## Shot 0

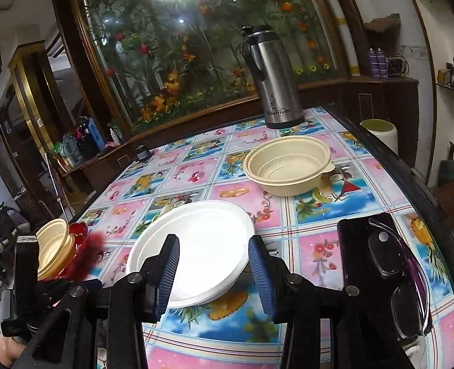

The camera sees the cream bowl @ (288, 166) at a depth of 37 centimetres.
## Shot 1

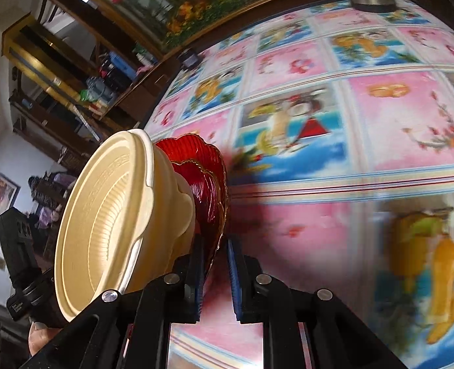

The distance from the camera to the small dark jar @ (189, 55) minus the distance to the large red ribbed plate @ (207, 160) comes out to 33 centimetres.
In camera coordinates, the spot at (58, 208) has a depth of 217 centimetres.
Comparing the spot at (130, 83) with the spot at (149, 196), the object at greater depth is the spot at (130, 83).
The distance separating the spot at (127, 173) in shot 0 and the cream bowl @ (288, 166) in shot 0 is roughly 58 centimetres.
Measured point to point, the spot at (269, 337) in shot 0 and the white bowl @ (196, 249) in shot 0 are 15 centimetres apart.
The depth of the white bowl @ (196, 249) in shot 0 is 25 centimetres.
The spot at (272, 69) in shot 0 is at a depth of 47 centimetres.
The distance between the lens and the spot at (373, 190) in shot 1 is 12 centimetres.
